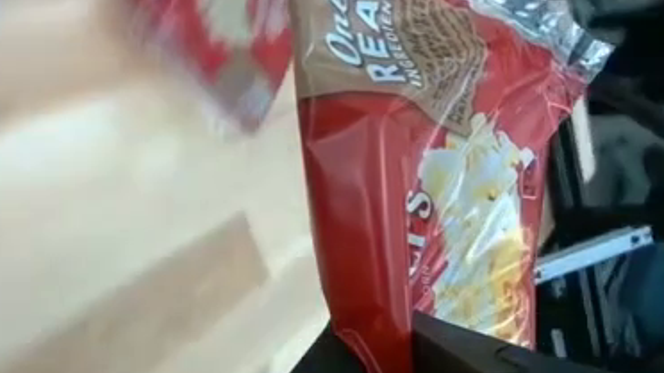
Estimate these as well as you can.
<question>camera to the spot at (47, 86) distance pls
(Unit: cm)</question>
<answer>27 cm</answer>
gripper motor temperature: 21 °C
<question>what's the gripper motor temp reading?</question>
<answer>21 °C</answer>
<question>Between the spot at (552, 248) and the bag at (432, 165), what's the distance, in cm?</question>
<answer>73 cm</answer>
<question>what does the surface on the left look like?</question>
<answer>It has light, wood-like planks or patches in pale cream and tan tones.</answer>
<question>Distance of the bag at (432, 165) from the lens, in cm?</question>
<answer>11 cm</answer>
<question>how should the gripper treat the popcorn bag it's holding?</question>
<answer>Grip it gently so the thin packaging doesn't tear or the contents get crushed.</answer>
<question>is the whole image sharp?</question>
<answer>no, the left side is blurry</answer>
